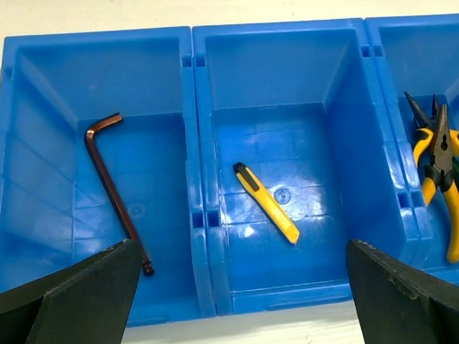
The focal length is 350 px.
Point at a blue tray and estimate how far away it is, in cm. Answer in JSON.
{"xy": [297, 100], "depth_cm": 39.3}
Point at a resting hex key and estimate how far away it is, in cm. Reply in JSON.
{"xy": [113, 119], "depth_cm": 37.3}
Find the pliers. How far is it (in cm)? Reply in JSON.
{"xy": [445, 142], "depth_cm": 35.6}
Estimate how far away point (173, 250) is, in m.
0.347
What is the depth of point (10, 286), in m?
0.245
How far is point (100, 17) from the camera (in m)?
0.428
